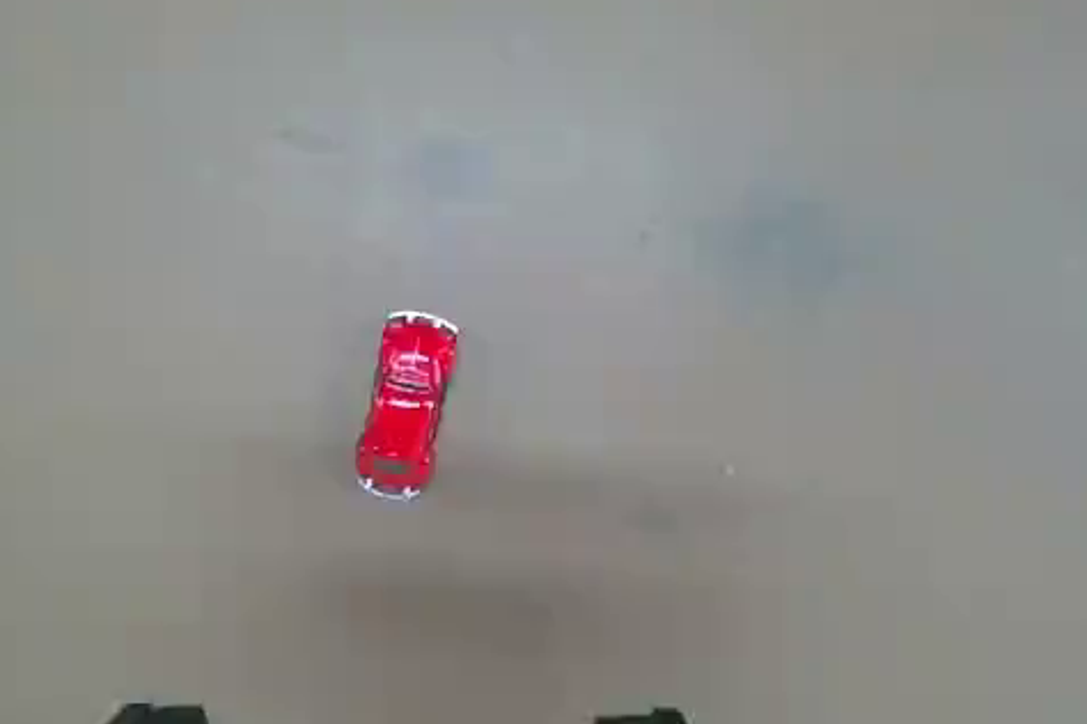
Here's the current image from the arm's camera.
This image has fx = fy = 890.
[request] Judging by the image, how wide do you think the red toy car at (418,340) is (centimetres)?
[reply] 4.2 centimeters
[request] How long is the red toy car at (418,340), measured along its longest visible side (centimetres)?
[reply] 11.8 centimeters
